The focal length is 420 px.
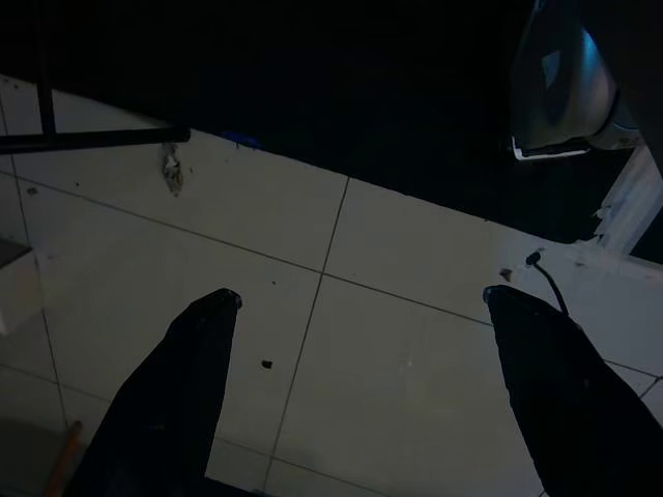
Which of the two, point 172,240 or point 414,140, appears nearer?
point 414,140

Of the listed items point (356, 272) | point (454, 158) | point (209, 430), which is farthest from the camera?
point (356, 272)

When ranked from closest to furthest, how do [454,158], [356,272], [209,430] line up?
[209,430], [454,158], [356,272]

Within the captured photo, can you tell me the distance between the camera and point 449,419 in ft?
2.819

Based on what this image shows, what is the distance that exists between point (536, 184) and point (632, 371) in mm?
396

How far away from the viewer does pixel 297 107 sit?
0.584m

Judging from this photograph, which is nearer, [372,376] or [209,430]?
[209,430]

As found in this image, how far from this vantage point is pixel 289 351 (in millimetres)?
869

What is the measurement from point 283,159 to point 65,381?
93.4 centimetres

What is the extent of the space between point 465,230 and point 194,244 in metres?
0.493

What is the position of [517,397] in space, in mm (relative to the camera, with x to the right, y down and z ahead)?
(39, 32, 90)

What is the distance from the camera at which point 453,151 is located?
557 mm

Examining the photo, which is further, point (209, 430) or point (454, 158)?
point (454, 158)

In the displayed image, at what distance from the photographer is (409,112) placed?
54.2 centimetres

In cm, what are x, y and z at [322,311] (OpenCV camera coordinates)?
(-2.6, 12.2, 80.6)

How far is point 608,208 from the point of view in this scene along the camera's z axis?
0.554 metres

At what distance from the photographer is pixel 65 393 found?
1.154 meters

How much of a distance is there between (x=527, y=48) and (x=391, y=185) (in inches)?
9.61

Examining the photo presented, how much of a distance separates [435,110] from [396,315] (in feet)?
1.255

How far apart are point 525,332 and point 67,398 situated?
4.558 feet

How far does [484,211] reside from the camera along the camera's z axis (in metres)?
0.600

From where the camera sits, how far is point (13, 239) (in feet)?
2.924

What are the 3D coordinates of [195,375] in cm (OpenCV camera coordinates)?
(-2.6, 2.3, 7.6)
